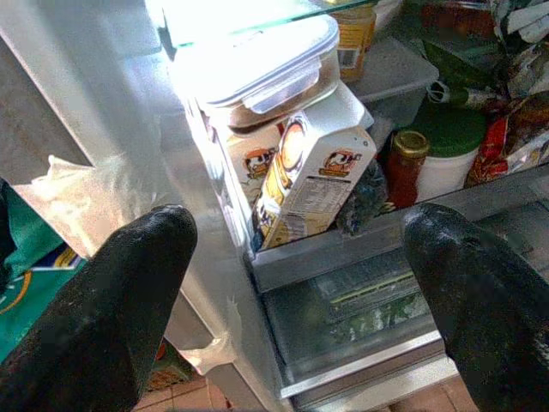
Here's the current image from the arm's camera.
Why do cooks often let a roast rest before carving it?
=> Resting lets the meat hold on to more of its juices when it is cut.
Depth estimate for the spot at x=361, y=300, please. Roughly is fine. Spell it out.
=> forty-seven centimetres
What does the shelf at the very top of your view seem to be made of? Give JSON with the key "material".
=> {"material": "glass"}
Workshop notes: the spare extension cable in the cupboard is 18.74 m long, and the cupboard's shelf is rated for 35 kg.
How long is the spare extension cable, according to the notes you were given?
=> The spare extension cable is 18.74 m long.
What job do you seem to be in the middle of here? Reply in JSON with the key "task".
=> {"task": "reaching into an open fridge, perhaps to take something out or put something in"}
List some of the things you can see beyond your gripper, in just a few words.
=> cartons, lidded container, jars, drawer, shelf
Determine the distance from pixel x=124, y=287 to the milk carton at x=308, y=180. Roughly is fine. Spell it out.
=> twenty-eight centimetres
